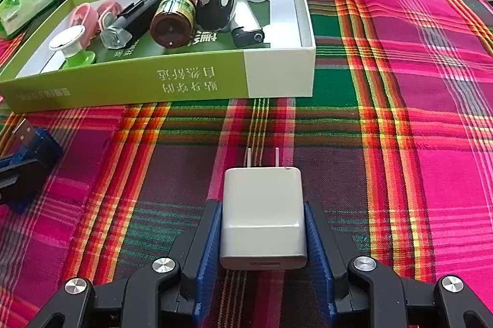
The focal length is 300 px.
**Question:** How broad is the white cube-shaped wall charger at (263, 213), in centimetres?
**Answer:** about 3.1 cm

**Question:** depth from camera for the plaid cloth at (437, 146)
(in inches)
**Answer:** about 5.7 in

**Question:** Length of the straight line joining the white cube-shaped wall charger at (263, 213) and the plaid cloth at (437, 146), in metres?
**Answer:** about 0.107 m

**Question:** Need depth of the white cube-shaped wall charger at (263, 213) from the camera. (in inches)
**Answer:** about 4.3 in

